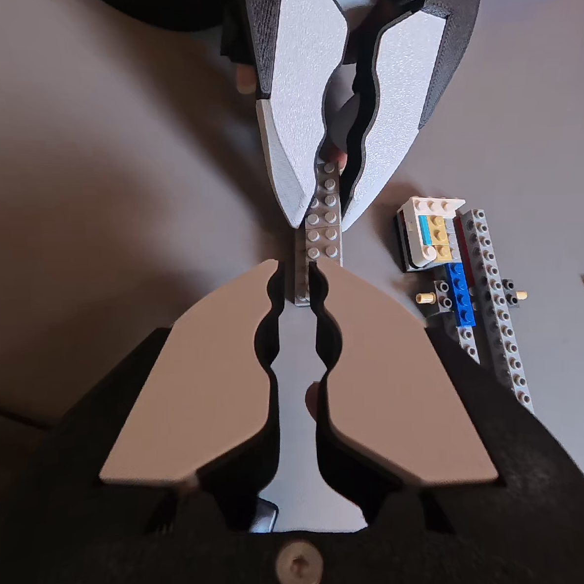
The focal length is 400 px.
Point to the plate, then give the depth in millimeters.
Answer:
(322,241), 176 millimeters

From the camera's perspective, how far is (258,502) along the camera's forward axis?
0.494 ft

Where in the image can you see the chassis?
(466, 277)

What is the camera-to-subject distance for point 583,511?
0.192 feet

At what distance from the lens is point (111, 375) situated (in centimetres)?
8.3

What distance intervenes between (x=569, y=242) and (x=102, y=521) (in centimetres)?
27.8

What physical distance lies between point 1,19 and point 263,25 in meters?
0.145

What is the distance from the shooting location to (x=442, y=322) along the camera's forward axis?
0.203 metres

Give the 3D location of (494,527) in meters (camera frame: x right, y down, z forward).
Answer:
(0.029, 0.034, 0.057)

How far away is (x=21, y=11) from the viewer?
19.5 centimetres

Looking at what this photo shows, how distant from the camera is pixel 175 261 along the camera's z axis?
0.179 m

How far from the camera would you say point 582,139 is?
27.2cm

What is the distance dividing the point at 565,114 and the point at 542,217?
0.094 m

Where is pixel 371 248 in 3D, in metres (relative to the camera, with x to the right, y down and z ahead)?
(0.042, -0.023, 0.206)

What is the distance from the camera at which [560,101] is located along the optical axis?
278 millimetres

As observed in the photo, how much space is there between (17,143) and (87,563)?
7.30 inches
